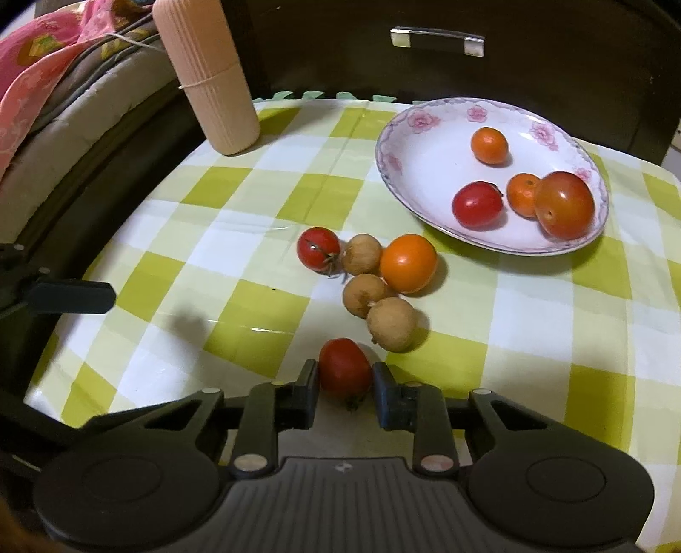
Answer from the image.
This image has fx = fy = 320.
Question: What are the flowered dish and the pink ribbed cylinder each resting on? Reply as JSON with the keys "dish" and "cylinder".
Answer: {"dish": "checked tablecloth", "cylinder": "checked tablecloth"}

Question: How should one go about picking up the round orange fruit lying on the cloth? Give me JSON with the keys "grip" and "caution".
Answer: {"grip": "close gently on opposite sides around its middle", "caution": "avoid squeezing hard, and don't let it roll or knock the small brown fruits beside it"}

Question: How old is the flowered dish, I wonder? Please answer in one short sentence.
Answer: I can't tell its age from the photo.

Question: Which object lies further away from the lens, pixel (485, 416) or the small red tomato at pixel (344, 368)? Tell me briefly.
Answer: The small red tomato at pixel (344, 368), it's more distant.

